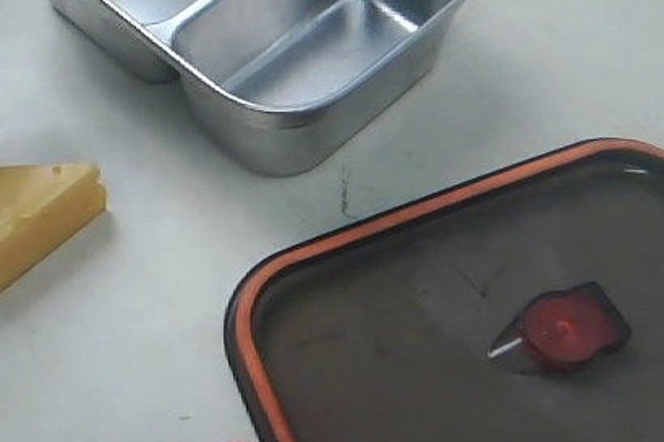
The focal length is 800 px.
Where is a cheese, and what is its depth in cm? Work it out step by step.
Position in the image: (18, 214)
Endpoints: (20, 166), (28, 271)
Span in the image = √((28 − 20)² + (271 − 166)²) = 105 px
Real span ≈ 4.6 cm
Distance from the camera = focal length × real span ÷ span in the image = 800 × 4.6 ÷ 105 = 35.0 cm
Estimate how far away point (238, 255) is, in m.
0.36
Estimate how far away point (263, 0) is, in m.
0.38
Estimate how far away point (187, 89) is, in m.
0.36
